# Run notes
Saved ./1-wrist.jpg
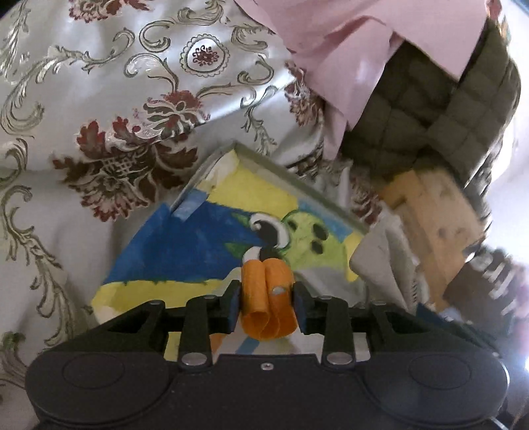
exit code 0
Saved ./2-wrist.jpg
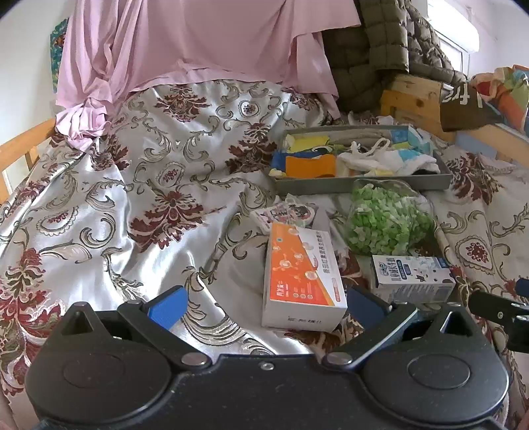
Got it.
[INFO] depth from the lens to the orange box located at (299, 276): 24.2 centimeters
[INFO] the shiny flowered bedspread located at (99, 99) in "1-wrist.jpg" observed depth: 17.1 centimeters
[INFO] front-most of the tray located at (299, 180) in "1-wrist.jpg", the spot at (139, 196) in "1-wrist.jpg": the spot at (139, 196) in "1-wrist.jpg"
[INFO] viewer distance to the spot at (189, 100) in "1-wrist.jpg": 23.0 centimeters
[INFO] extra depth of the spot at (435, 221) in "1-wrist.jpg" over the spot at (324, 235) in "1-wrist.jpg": 11.2 centimeters
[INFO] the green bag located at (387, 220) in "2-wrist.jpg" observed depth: 30.9 centimeters
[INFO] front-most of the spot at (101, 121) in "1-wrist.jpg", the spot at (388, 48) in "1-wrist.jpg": the spot at (101, 121) in "1-wrist.jpg"
